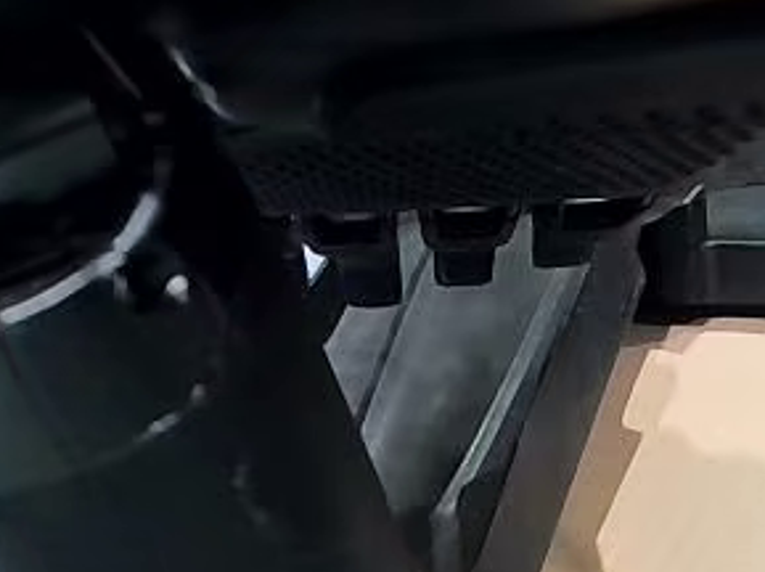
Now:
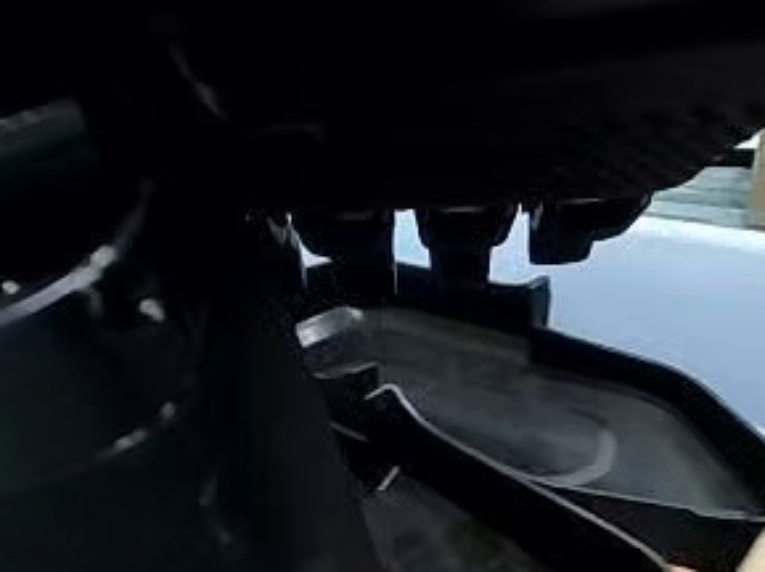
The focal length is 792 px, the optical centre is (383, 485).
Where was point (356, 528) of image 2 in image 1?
on the gripper
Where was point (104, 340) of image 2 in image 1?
on the gripper
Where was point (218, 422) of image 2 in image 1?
on the gripper
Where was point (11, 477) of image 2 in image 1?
on the gripper
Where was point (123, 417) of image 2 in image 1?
on the gripper
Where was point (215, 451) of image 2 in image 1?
on the gripper
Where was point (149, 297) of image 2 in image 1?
on the gripper
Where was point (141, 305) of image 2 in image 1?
on the gripper
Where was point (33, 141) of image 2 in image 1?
on the gripper
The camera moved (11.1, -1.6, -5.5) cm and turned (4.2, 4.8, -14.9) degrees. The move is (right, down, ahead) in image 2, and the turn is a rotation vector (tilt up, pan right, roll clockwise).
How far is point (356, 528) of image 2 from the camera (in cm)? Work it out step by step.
Same point in image 1: it moves with the camera, so can't triangulate
Depth by eye ≈ 6.8 cm
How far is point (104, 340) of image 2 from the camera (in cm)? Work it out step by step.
Same point in image 1: it moves with the camera, so can't triangulate
Depth by eye ≈ 5.0 cm
